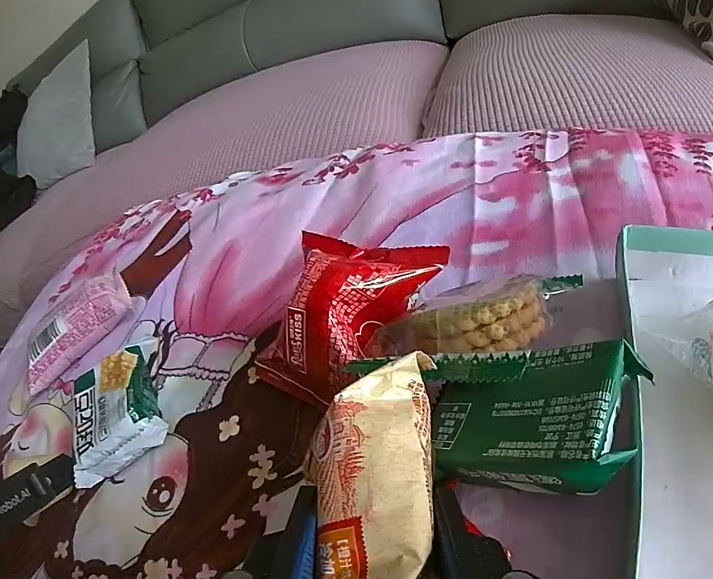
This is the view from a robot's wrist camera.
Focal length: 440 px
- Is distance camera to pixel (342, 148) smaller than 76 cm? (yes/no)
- Yes
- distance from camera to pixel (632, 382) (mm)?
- Roughly 114 mm
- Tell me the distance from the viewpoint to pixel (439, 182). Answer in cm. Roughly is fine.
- Roughly 28 cm
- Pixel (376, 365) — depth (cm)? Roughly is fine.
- Roughly 15 cm
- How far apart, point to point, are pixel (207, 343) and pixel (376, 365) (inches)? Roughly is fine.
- Roughly 5 in
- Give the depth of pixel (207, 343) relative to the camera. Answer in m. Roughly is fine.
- Roughly 0.24 m
